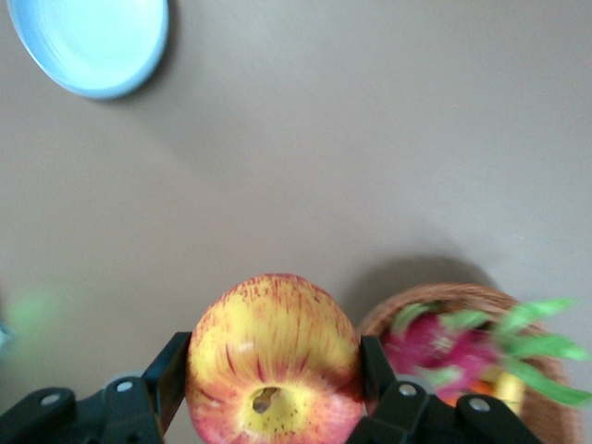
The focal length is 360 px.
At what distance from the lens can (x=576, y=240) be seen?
44.2 cm

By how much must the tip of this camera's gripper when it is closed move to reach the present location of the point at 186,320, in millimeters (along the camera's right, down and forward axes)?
(-159, 80, 375)

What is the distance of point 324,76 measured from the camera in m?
0.433

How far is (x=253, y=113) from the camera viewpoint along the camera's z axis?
0.453m

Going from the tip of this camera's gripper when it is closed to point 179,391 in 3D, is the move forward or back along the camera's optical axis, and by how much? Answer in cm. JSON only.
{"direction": "back", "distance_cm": 2.3}

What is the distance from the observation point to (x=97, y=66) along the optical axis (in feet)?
1.488

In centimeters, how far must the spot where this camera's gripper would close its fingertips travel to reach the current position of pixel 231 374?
4.3

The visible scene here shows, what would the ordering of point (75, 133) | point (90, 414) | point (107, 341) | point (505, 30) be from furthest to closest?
point (107, 341), point (75, 133), point (505, 30), point (90, 414)

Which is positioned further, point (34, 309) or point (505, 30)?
point (34, 309)

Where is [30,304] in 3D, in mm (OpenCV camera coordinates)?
(-429, 126, 567)

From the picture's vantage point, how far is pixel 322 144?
0.453 m

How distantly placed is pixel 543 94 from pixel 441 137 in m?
0.119

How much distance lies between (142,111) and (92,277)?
262 mm

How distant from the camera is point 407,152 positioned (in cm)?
44.3

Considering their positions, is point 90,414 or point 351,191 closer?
point 90,414

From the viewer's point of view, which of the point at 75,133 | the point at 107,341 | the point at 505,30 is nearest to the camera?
the point at 505,30

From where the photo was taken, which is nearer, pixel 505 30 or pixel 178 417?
pixel 505 30

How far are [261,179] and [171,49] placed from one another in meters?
0.196

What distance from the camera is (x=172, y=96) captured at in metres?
0.460

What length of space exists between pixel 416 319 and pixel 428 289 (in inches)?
1.51

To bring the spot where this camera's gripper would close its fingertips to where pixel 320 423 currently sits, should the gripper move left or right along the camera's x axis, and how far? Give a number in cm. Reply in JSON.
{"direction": "right", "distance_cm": 1.8}

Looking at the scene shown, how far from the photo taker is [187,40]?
441mm

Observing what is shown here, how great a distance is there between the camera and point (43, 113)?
487mm

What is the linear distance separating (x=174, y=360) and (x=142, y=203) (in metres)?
0.414

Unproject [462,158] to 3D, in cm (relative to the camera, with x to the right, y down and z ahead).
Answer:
(20.1, -8.2, 43.6)

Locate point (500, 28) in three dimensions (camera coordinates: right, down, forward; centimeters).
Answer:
(22.7, -22.2, 39.8)

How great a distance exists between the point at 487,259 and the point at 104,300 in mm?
555
